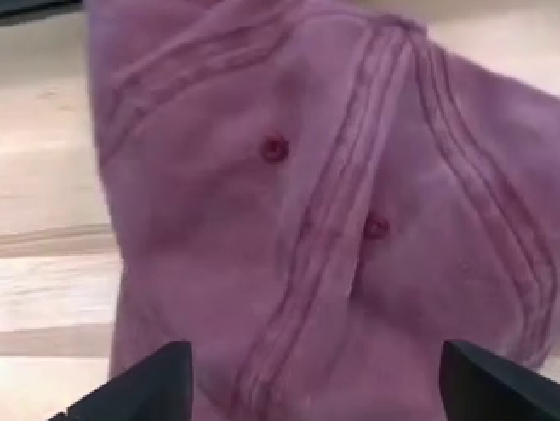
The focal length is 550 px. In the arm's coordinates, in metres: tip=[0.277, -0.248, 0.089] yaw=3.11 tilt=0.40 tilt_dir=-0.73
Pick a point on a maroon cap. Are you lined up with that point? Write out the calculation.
Maroon cap: pixel (382, 215)
Where the gripper would land: (367, 313)
Error right in the image ≈ 0.004 m
Error up in the image ≈ 0.028 m
Image right, in the arm's axes = (cos(yaw), sin(yaw)) = (cos(3.11), sin(3.11)) = (-1.000, 0.032)
Image up, in the arm's axes = (-sin(yaw), cos(yaw)) = (-0.032, -1.000)
Move = error right × image right + error up × image up = 0.004 × (-1.000, 0.032) + 0.028 × (-0.032, -1.000) = (-0.005, -0.028) m
Target = tip + move = (0.277, -0.248) + (-0.005, -0.028) = (0.272, -0.276) m
Distance to move = √((-0.005)² + (-0.028)²) = 0.028 m
Lined up (within 0.02 m)? 0.028 ≥ 0.02, so no
